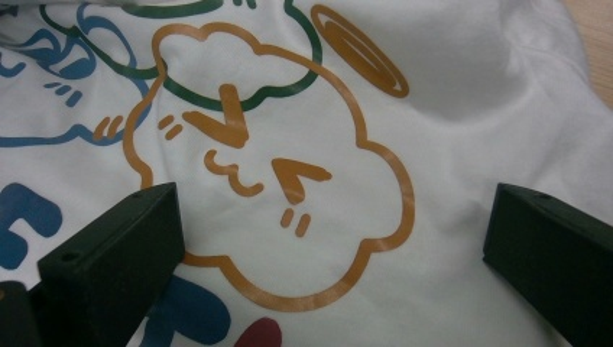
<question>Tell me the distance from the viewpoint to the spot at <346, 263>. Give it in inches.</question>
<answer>3.7 in</answer>
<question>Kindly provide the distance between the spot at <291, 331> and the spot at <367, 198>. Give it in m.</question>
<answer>0.046 m</answer>
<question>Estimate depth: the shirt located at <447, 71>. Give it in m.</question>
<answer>0.105 m</answer>
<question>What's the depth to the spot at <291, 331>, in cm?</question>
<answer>8.7 cm</answer>
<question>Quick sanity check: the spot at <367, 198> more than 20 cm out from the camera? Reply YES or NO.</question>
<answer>NO</answer>
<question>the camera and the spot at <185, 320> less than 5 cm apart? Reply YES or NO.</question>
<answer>NO</answer>
